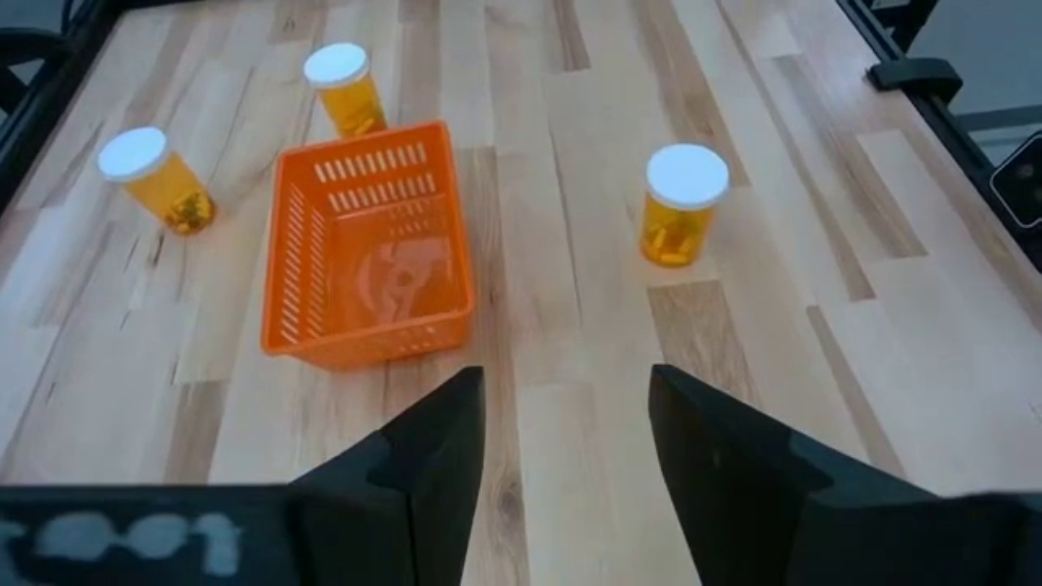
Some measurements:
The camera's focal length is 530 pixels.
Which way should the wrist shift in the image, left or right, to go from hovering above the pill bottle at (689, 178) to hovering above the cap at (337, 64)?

left

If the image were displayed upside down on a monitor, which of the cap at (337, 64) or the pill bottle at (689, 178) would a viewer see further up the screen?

the pill bottle

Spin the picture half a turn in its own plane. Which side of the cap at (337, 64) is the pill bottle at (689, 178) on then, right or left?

left

